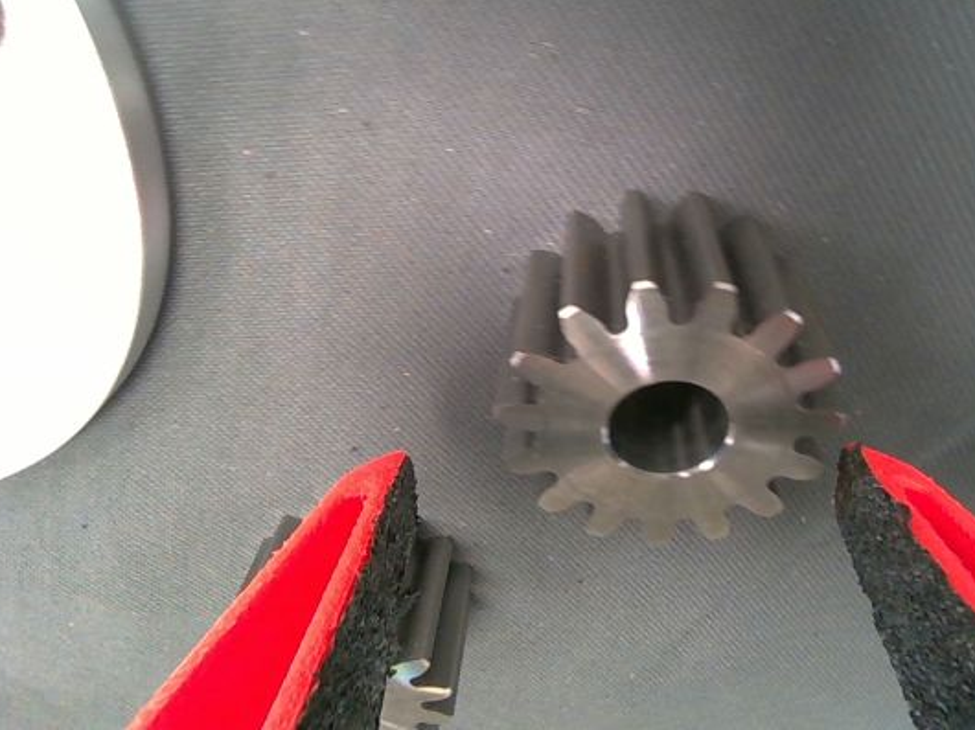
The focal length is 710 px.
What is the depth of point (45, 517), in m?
0.133
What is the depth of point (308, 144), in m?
0.093
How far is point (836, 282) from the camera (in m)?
0.101
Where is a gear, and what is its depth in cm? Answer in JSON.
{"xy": [615, 311], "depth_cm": 8.1}
